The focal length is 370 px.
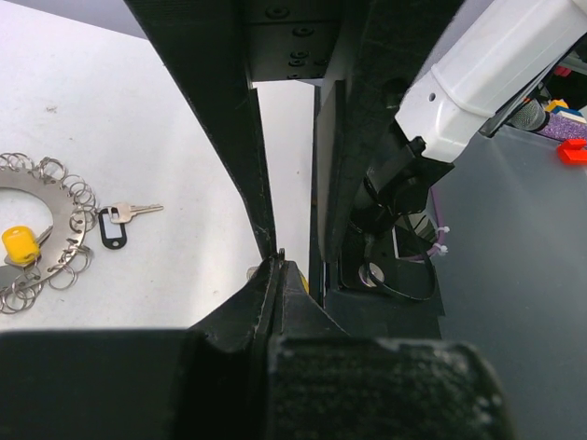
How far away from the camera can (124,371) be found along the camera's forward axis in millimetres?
31

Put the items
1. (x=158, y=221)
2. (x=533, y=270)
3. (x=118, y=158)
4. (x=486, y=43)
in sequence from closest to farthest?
1. (x=486, y=43)
2. (x=158, y=221)
3. (x=118, y=158)
4. (x=533, y=270)

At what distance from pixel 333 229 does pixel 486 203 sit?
1.595ft

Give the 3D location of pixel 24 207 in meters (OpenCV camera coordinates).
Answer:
(-0.258, -0.012, 0.348)

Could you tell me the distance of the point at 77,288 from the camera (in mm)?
322

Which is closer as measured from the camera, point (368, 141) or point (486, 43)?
point (368, 141)

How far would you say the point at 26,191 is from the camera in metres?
0.353

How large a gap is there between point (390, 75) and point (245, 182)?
2.14 inches

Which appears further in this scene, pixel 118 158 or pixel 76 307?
pixel 118 158

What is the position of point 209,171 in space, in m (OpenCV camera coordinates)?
(-0.099, -0.056, 0.433)

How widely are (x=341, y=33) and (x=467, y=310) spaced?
40.7 cm

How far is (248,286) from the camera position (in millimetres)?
110

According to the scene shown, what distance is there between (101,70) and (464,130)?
0.446 metres

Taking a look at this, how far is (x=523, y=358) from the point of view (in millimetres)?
410

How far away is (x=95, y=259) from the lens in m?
0.339

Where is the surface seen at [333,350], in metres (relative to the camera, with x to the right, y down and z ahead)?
(0.004, 0.012, 0.033)

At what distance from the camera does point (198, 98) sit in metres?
0.097

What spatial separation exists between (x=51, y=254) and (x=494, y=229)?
53.7cm

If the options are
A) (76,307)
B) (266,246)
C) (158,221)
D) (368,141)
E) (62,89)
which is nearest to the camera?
(368,141)

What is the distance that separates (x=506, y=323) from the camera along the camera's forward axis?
1.415 ft

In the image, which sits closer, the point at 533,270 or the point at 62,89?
the point at 62,89

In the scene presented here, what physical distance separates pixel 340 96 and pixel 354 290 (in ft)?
1.035

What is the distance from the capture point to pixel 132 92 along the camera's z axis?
470 millimetres
